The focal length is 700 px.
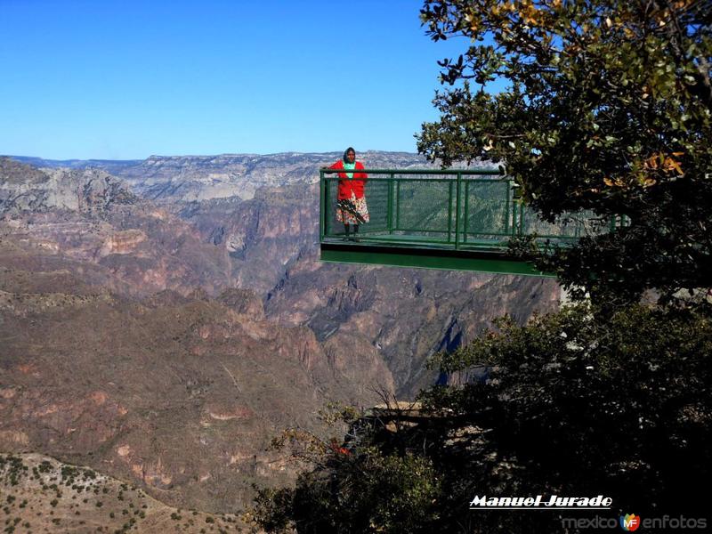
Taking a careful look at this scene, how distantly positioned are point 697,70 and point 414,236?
29.4ft

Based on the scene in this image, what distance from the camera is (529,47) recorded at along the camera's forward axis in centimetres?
706

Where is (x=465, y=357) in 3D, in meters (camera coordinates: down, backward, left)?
(2.34, -18.22, -2.85)

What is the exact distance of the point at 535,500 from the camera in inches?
429

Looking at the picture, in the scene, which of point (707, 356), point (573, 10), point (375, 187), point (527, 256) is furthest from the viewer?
point (375, 187)

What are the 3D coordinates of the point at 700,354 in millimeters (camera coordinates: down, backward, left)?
(1550, -12414, -6098)

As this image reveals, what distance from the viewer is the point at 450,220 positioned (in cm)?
1346

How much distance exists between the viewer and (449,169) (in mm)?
13492

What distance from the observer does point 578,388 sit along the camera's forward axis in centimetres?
1408

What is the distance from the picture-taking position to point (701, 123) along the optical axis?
19.7 feet

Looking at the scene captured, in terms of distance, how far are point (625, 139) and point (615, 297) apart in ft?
9.11

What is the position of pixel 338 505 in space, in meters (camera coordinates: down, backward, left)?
(4.95, -14.60, 0.36)

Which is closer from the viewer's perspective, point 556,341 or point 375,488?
point 375,488

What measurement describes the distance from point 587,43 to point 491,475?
28.2 ft

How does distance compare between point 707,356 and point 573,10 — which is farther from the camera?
point 707,356

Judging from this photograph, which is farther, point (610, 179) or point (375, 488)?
point (375, 488)

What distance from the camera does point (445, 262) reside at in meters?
13.6

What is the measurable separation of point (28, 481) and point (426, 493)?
79.8m

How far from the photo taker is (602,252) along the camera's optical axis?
303 inches

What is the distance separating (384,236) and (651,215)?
832cm

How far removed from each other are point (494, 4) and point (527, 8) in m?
0.47

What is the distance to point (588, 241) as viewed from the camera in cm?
803

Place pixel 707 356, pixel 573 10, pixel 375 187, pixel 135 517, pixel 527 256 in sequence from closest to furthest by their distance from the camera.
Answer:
pixel 573 10
pixel 527 256
pixel 707 356
pixel 375 187
pixel 135 517
